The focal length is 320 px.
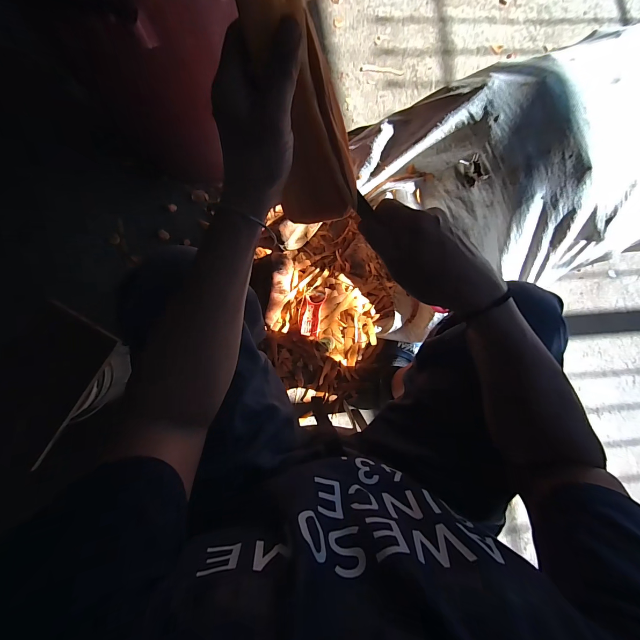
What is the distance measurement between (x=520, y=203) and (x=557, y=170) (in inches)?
3.33

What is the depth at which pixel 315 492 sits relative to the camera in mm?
294

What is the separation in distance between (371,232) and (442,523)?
0.873ft

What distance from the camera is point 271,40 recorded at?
0.213 meters

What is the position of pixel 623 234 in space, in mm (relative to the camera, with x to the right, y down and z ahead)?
(691, -195, 730)

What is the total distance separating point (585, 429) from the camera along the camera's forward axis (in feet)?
1.081

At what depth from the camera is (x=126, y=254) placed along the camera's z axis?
0.859 meters

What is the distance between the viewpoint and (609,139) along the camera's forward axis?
63.9 cm

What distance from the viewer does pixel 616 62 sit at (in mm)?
630

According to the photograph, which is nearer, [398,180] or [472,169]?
[472,169]

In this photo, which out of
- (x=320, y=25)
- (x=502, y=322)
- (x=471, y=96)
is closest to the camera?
(x=502, y=322)

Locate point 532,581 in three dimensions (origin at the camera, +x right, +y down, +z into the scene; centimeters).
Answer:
(14.1, 17.3, 21.6)

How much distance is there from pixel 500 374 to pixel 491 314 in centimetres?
7.5

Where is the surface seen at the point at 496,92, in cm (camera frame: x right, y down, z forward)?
(37.5, -48.6, 67.0)

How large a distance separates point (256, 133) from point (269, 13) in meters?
0.072

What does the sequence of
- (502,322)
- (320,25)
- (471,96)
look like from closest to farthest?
1. (502,322)
2. (471,96)
3. (320,25)

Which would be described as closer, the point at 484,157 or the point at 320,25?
the point at 484,157

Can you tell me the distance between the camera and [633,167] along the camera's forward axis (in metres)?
0.636

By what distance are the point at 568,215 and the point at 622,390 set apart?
0.665m

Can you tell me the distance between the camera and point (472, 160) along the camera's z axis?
71.8 cm

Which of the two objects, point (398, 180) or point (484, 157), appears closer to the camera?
point (484, 157)

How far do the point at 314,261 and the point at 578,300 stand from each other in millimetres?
820

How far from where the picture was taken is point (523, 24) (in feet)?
3.322
